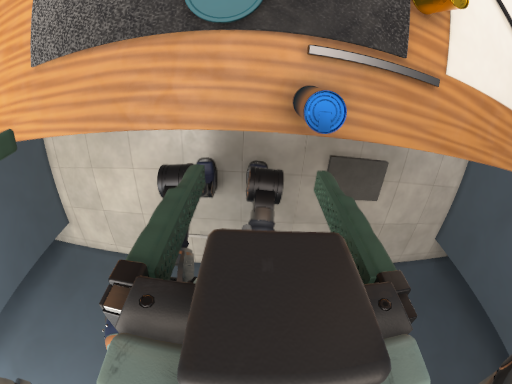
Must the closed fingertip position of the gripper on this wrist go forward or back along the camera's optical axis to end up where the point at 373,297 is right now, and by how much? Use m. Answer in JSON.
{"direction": "back", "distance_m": 0.110}

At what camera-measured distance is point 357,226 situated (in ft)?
0.35

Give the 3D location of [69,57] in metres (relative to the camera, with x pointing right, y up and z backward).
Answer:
(-0.299, 0.216, -0.245)

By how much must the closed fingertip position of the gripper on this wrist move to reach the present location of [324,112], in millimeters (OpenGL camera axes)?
(69, 73, -60)

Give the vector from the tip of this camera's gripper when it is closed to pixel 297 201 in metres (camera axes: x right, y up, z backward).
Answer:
(0.220, -0.062, -1.074)

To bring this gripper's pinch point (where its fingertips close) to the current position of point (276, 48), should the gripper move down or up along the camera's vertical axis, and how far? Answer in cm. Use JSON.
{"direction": "up", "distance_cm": 17.4}

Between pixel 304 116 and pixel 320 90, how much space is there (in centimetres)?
3.4

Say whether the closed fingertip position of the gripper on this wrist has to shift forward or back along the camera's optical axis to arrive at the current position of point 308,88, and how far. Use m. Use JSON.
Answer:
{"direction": "forward", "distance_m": 0.093}

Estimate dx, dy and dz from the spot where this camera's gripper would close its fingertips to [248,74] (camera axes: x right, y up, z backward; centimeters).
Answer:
(-1.3, 14.3, -11.1)

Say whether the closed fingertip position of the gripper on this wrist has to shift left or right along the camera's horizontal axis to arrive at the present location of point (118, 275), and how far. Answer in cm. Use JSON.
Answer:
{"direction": "left", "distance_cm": 5.1}

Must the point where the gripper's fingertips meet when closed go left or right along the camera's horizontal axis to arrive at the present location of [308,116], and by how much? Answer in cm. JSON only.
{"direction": "right", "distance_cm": 5.2}

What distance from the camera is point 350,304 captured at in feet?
0.11

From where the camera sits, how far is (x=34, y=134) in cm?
30.3

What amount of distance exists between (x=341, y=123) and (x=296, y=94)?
84 millimetres

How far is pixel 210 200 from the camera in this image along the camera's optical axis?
124.0 cm

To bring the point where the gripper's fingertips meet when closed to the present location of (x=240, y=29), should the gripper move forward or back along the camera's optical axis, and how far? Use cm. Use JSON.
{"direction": "forward", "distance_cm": 7.6}

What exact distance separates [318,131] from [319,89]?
48 mm

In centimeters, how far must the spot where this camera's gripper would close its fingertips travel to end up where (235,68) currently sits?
18.7

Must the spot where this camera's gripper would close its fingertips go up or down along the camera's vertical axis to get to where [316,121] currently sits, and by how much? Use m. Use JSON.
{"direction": "up", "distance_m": 0.065}

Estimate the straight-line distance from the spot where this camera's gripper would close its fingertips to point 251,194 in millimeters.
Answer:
521
